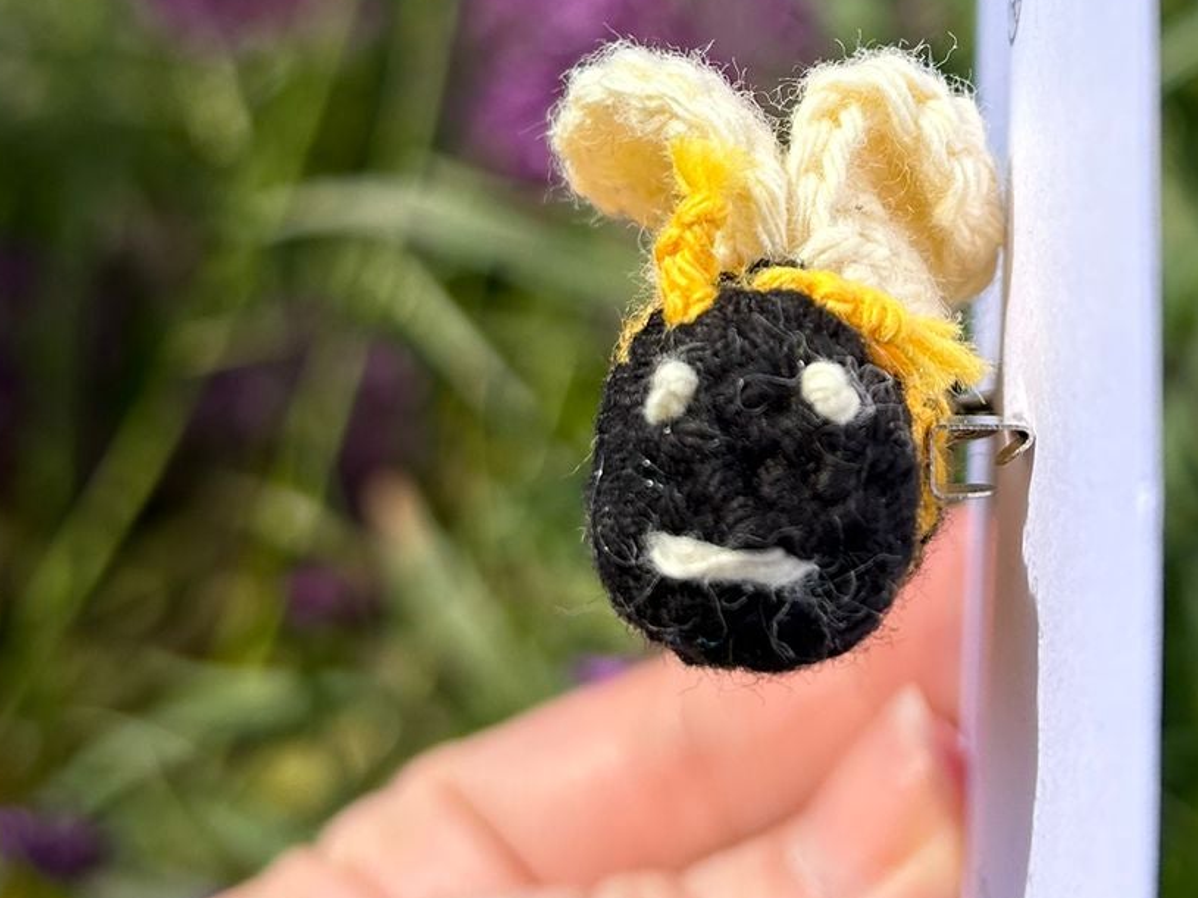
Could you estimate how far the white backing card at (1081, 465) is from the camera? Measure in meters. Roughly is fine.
0.16 meters, roughly.

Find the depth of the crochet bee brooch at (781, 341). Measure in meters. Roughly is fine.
About 0.17 meters from the camera.

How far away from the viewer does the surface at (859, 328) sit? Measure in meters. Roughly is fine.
Estimated at 0.17 meters.

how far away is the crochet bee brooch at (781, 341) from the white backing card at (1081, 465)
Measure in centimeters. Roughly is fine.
Somewhere around 2 centimeters.

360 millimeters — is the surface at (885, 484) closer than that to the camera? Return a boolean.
True

